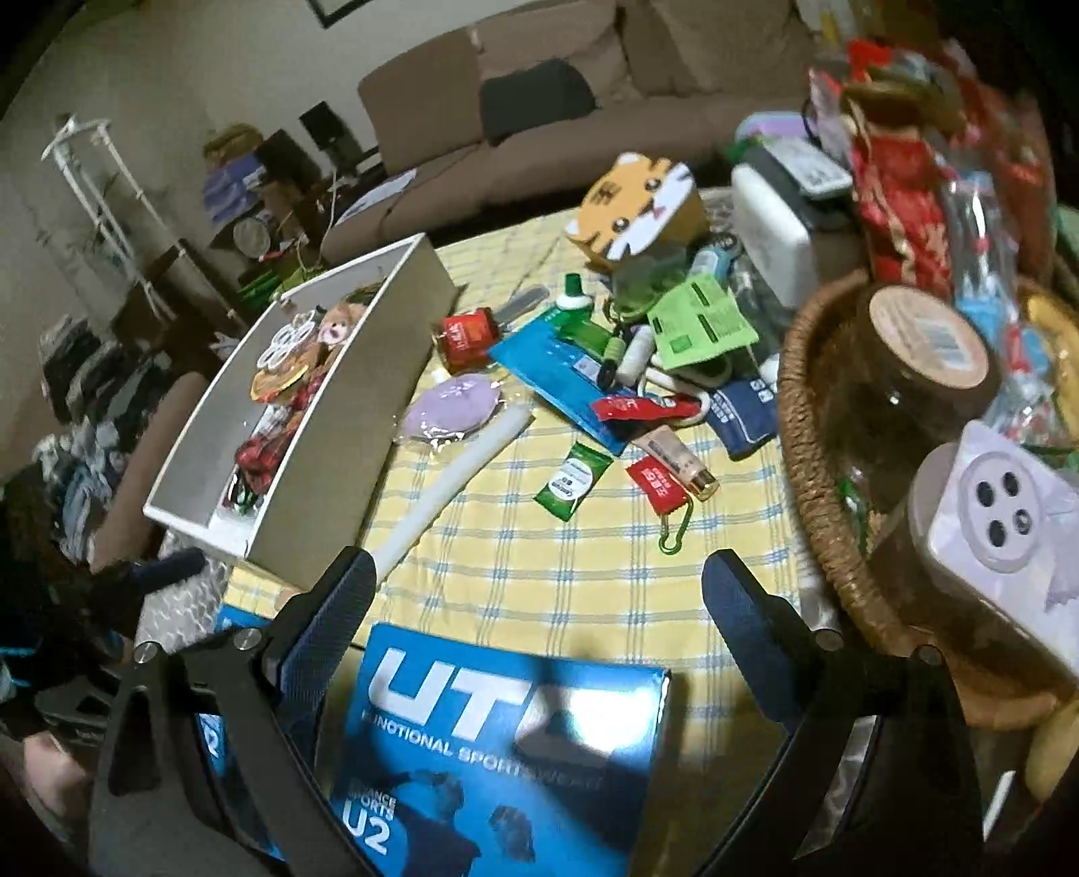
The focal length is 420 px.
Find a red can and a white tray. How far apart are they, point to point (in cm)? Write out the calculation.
Red can: pixel (466, 338), depth ≈ 38.2 cm
White tray: pixel (351, 432), depth ≈ 33.8 cm
Difference across the image ≈ 13.0 cm
Depth difference = 38.2 - 33.8 = 4.4 cm
Straight-line distance = √(difference across the image² + depth difference²) = √(13.0² + 4.4²) = 13.7 cm
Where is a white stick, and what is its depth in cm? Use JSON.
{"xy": [452, 486], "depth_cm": 32.9}
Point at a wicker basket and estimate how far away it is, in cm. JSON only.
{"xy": [810, 473], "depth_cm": 16.5}
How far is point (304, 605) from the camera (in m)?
0.081
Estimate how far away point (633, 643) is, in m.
0.215
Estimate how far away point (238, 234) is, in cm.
146.9
